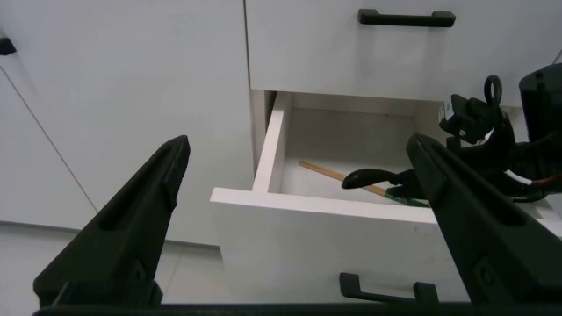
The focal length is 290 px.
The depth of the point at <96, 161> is 0.531 m.
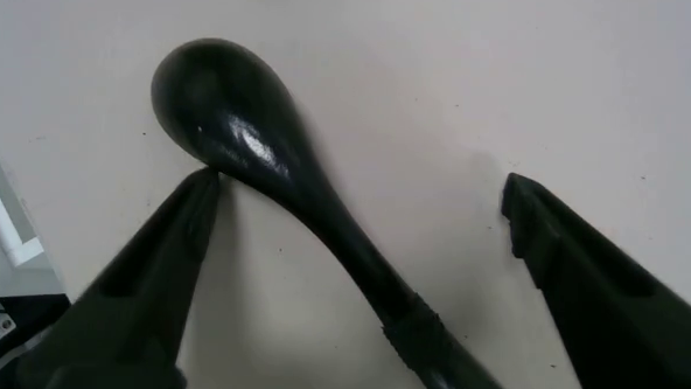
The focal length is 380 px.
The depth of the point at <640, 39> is 0.162 m.
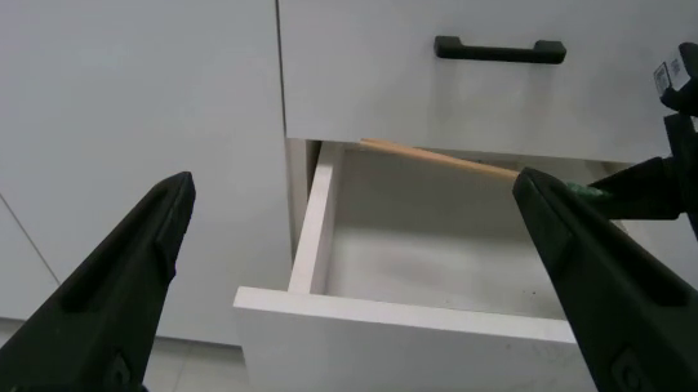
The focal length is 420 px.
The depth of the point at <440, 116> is 0.405 m.
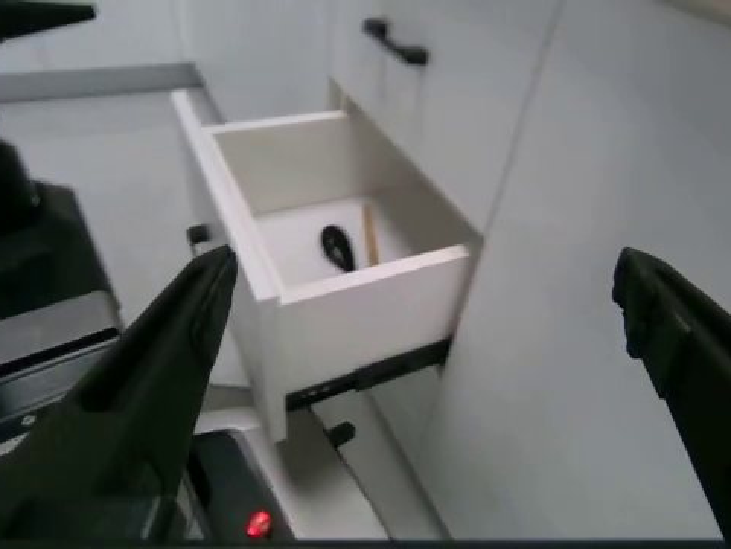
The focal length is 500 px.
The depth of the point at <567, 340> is 0.369 m.
